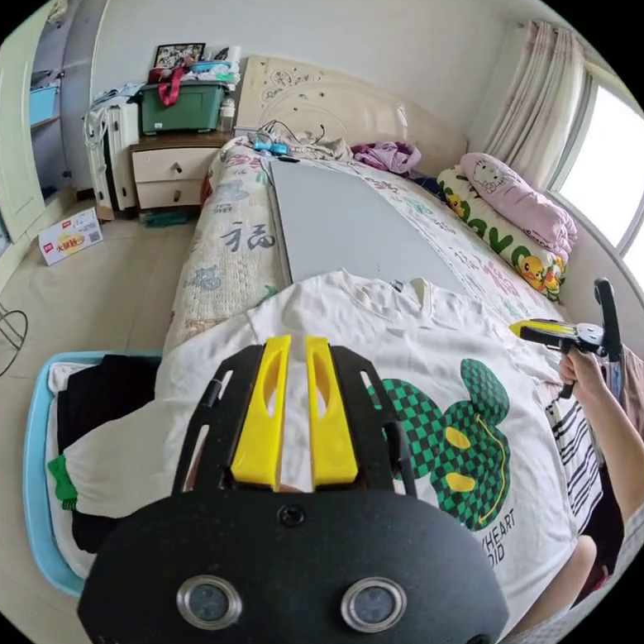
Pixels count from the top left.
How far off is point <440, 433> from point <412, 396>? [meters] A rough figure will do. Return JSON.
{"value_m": 0.07}
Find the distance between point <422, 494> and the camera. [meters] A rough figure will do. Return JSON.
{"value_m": 0.22}
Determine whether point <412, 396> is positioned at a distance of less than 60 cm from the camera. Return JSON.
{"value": true}
